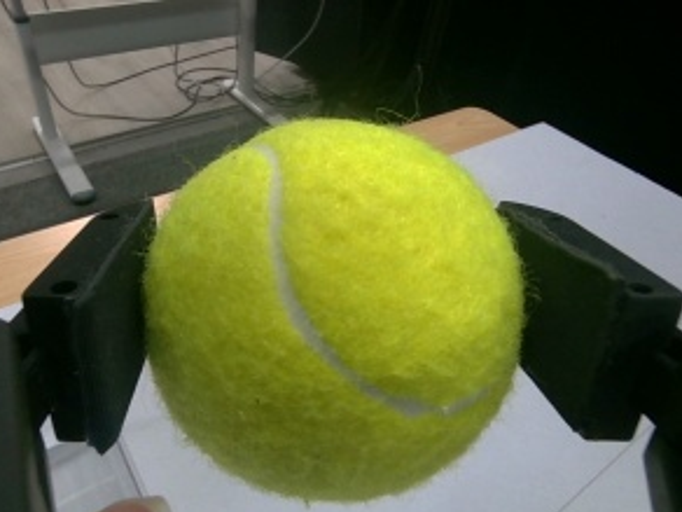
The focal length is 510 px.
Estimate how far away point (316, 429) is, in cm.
7.8
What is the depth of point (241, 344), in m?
0.078
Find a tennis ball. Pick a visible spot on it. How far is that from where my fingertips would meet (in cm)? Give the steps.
Where the fingertips would meet: at (314, 258), depth ≈ 10.8 cm
Tennis ball: at (335, 274), depth ≈ 7.5 cm
Forward = object depth - fingertip depth = 7.5 - 10.8 = -3.3 cm
Right of the fingertips ≈ 0.2 cm
Down from the fingertips ≈ 0.4 cm
Total distance = √(forward² + right² + down²) = √((-3.3)² + 0.2² + 0.4²) = 3.3 cm
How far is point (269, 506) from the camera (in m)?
0.267
